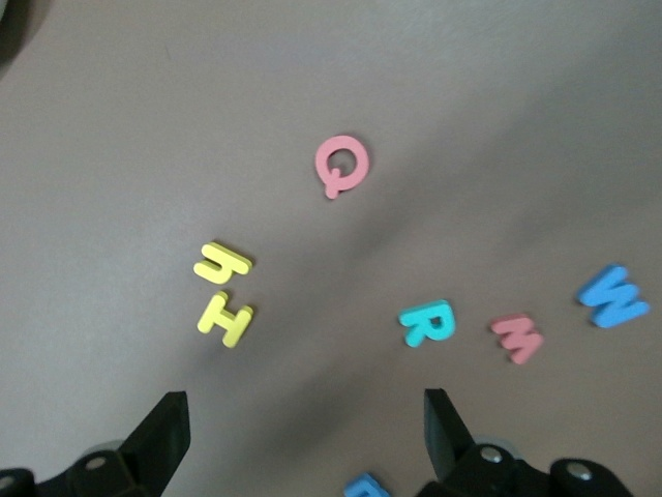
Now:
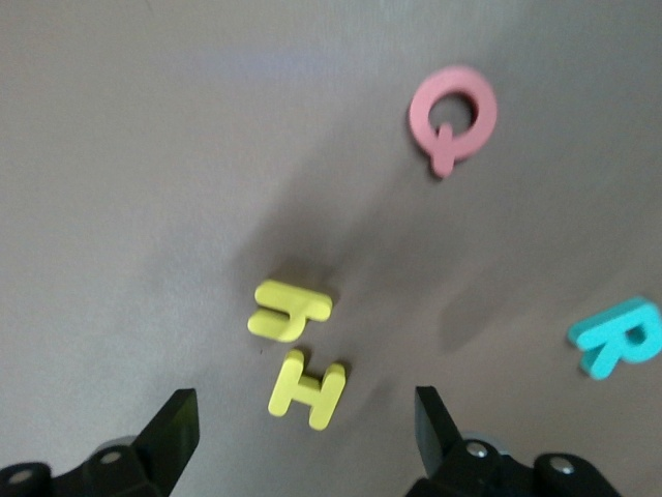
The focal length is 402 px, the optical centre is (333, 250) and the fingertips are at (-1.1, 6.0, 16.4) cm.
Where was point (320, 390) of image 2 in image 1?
[234, 320]
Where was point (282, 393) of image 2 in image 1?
[208, 318]
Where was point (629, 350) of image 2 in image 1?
[432, 331]
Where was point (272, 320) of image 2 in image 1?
[210, 268]
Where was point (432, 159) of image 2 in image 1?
[326, 188]
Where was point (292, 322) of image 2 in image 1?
[222, 272]
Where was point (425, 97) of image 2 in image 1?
[326, 150]
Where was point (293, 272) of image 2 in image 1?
[229, 241]
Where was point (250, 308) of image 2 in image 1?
[198, 257]
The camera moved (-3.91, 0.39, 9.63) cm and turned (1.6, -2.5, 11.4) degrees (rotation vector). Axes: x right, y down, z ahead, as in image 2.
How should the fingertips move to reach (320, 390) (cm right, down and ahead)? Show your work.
In image 1: (234, 320)
Lens distortion: small
With the camera's turn undone = (234, 320) rotated by (-1.6, 2.5, -11.4) degrees = (269, 347)
Parallax in x = 269 − 320 = -51 px
Pixels from centre = 269 − 333 = -64 px
Depth = (focal length × move right − pixels from centre × move ahead) ÷ parallax = (402 × (-3.91) − (-64) × 9.63) ÷ (-51) = (-1571.82 − (-616.32)) ÷ (-51) = -955.5 ÷ (-51) = 18.7 cm
Right of the camera = (x − centre x) × depth ÷ focal length = (320 − 333) × 18.7 ÷ 402 = -0.6 cm
Down from the camera = (y − centre y) × depth ÷ focal length = (390 − 250) × 18.7 ÷ 402 = 6.5 cm
Offset = (right, down, depth) − fingertips = (-0.6, 6.5, 18.7) − (-1.1, 6.0, 16.4) = (0.5, 0.5, 2.3) cm
Is that point where the fingertips would close? no
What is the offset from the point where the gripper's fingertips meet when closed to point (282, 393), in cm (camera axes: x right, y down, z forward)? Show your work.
In image 1: (208, 318)
Lens distortion: small
With the camera's turn undone = (208, 318) rotated by (-1.6, 2.5, -11.4) degrees = (243, 350)
Parallax in y = 350 − 393 = -43 px
Pixels from centre = 350 − 250 = 100 px
Depth = (focal length × move down − pixels from centre × move ahead) ÷ parallax = (402 × 0.39 − 100 × 9.63) ÷ (-43) = (156.78 − 963) ÷ (-43) = -806.22 ÷ (-43) = 18.7 cm
Right of the camera = (x − centre x) × depth ÷ focal length = (282 − 333) × 18.7 ÷ 402 = -2.4 cm
Down from the camera = (y − centre y) × depth ÷ focal length = (393 − 250) × 18.7 ÷ 402 = 6.7 cm
Offset = (right, down, depth) − fingertips = (-2.4, 6.7, 18.7) − (-1.1, 6.0, 16.4) = (-1.3, 0.7, 2.3) cm
Is that point where the fingertips would close? no
